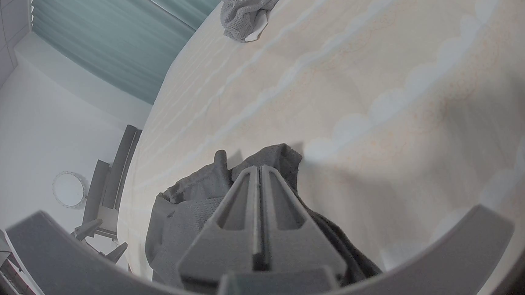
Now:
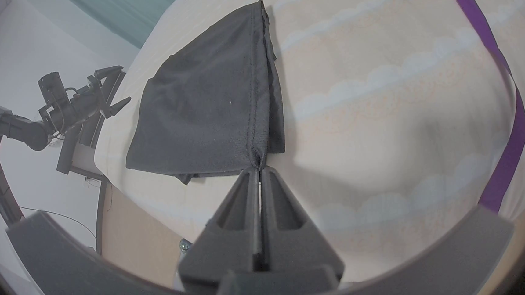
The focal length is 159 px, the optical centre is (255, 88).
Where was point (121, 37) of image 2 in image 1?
[132, 94]
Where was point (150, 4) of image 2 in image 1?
[154, 60]
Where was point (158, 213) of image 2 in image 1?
out of view
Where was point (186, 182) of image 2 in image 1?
out of view
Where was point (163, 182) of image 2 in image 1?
out of view
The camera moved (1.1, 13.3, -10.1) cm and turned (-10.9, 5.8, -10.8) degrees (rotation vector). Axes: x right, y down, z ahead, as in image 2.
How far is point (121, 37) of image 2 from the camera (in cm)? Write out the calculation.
Same point in image 1: (132, 94)
Lens distortion: too large to triangulate
Depth: about 192.5 cm
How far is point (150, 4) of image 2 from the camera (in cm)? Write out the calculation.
Same point in image 1: (154, 60)
Lens distortion: too large to triangulate
Depth: about 154.2 cm
